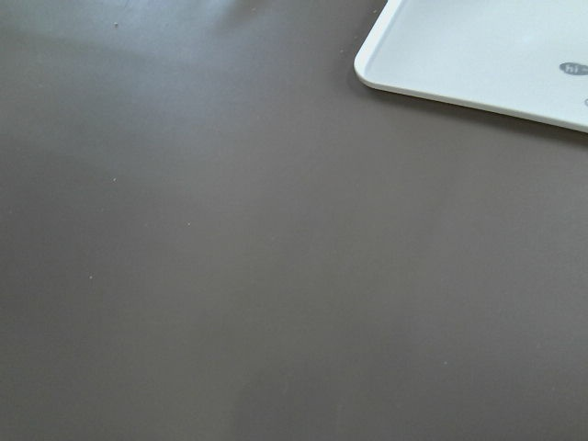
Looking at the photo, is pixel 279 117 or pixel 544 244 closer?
pixel 544 244

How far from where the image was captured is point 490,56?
1.404ft

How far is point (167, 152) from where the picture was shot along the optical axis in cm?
45.1

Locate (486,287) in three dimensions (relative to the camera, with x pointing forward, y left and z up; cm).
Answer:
(31.9, -14.4, -5.1)

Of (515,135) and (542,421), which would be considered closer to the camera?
(542,421)

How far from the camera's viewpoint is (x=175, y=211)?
41.0 cm

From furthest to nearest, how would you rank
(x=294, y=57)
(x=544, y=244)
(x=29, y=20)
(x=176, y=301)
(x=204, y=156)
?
(x=29, y=20) > (x=294, y=57) > (x=204, y=156) > (x=176, y=301) > (x=544, y=244)

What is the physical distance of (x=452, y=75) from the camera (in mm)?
425

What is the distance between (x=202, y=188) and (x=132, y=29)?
1.001 ft

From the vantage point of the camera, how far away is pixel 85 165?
0.464 m

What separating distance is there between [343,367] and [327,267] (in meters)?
0.080

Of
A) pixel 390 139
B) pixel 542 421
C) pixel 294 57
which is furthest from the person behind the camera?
pixel 294 57

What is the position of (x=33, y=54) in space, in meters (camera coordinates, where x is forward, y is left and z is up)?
(0.593, 0.367, 0.231)

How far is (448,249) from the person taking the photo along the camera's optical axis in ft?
1.112

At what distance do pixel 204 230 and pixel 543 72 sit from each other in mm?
356

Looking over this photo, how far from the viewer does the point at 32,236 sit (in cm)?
42.9

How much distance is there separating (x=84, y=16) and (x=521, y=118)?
59.9cm

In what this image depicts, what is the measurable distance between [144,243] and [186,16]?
0.339 meters

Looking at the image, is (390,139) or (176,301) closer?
(176,301)

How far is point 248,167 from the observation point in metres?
0.419

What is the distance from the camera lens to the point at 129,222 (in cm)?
41.4

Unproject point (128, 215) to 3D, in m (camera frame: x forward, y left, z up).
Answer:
(0.419, 0.165, 0.004)

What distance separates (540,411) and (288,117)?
13.01 inches
